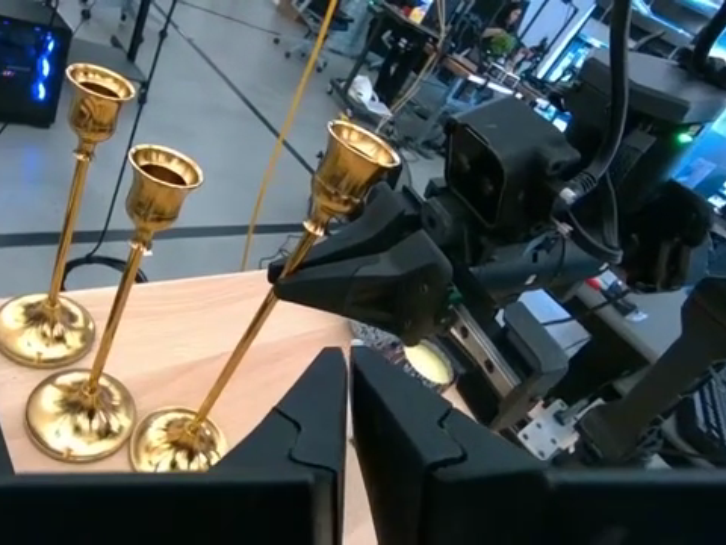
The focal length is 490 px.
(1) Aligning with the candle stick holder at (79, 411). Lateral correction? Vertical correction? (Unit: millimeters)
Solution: 148 mm left and 128 mm down, then it's aligned.
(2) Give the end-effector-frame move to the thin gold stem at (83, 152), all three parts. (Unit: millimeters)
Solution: Shift 129 mm left, 29 mm up and 181 mm forward.
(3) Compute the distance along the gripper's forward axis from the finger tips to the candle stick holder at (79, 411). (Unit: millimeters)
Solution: 163 mm forward.
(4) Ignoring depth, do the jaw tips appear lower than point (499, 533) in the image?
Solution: No.
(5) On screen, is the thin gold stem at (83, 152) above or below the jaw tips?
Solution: In the image, the thin gold stem at (83, 152) is above the jaw tips.
